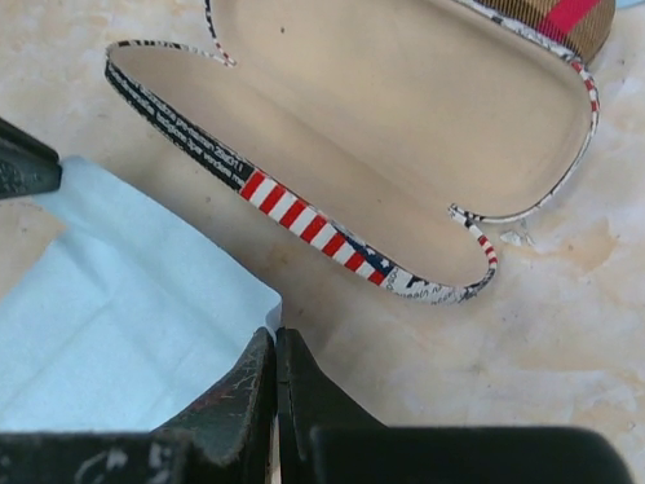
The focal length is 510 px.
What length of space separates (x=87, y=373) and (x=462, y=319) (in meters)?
0.145

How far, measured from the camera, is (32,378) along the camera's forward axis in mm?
195

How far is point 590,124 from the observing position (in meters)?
0.152

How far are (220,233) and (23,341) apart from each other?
9.4cm

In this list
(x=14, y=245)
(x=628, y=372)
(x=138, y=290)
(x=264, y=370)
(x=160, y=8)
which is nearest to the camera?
(x=264, y=370)

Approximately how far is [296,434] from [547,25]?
16.3cm

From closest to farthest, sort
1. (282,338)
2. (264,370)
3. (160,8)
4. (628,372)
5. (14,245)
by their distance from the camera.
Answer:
(264,370)
(282,338)
(628,372)
(14,245)
(160,8)

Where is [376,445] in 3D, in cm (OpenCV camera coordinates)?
(0.4, 1.4, 3.3)

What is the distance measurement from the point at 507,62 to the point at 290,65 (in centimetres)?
9.1

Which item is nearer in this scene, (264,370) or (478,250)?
(264,370)

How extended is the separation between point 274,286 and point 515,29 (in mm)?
117

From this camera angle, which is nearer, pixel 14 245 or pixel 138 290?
pixel 138 290

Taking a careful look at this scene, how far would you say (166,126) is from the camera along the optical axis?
168 mm

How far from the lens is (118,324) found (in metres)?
0.195

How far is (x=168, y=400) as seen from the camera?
181 mm

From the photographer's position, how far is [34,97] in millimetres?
242

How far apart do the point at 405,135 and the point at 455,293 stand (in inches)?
3.34

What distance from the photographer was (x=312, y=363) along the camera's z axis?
114mm

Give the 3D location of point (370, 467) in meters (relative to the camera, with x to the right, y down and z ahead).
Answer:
(0.003, 0.015, 0.032)

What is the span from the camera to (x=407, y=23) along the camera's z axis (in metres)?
0.186

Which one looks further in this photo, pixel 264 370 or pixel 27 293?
pixel 27 293

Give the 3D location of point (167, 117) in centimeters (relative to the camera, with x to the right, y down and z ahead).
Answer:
(-5.1, -4.1, 16.7)

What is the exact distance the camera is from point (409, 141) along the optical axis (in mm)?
205
